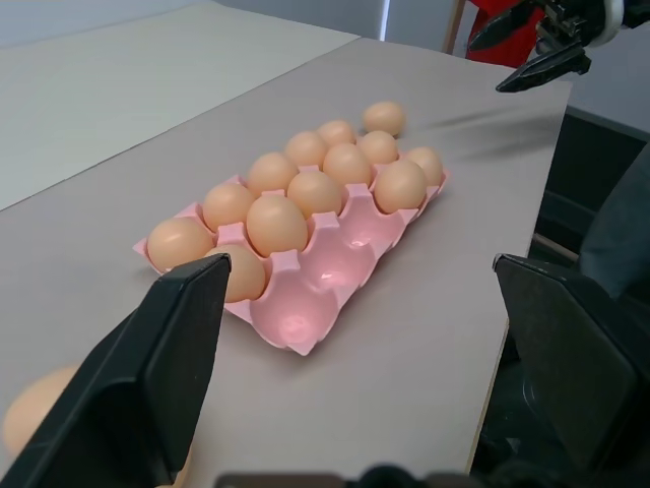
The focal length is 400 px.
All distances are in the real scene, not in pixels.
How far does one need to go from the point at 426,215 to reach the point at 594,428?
0.274 m

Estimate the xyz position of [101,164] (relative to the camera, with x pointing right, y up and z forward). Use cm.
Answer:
(-19.9, 7.3, 35.2)

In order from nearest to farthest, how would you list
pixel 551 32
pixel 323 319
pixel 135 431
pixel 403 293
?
1. pixel 135 431
2. pixel 323 319
3. pixel 403 293
4. pixel 551 32

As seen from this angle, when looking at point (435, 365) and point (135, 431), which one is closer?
point (135, 431)

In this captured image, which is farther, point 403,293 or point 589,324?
point 403,293

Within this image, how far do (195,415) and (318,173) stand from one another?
22.5 cm

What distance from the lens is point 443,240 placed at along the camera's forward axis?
30.7cm

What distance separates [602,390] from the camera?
2.57 inches

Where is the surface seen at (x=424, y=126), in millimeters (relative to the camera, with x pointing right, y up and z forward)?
(111, 134, 448)

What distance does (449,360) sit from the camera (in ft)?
0.734

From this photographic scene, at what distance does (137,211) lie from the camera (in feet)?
1.004

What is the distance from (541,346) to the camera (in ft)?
0.277

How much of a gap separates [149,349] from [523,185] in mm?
376

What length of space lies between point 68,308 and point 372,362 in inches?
7.10

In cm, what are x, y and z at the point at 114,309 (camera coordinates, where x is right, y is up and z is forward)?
(-12.6, -3.8, 23.8)

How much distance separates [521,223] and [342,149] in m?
0.157

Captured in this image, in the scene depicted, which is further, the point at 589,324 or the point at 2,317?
the point at 2,317

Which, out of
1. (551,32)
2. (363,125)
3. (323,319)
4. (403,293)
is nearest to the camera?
(323,319)

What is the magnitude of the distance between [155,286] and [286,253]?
0.163 metres

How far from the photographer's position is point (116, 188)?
327 mm

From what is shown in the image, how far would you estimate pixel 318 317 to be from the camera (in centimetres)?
22.1

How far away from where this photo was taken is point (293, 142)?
0.333 metres

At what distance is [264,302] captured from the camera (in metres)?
0.226
